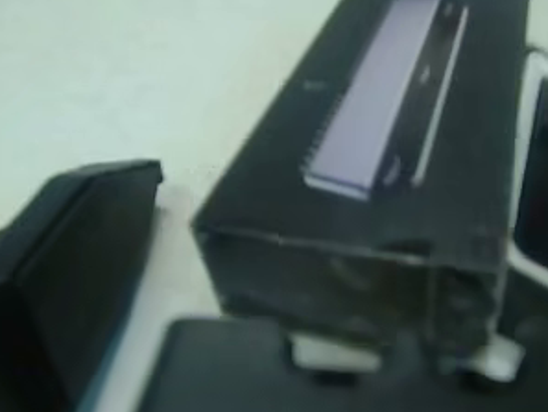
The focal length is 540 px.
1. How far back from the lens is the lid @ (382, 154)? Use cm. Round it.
approx. 11 centimeters
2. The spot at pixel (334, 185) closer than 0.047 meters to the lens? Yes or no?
no
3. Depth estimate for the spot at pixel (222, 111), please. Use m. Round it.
approx. 0.15 meters
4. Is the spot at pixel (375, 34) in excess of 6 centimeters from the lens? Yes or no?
yes
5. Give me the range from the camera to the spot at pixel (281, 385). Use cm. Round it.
approx. 5 centimeters
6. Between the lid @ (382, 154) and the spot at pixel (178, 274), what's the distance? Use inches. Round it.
approx. 2 inches
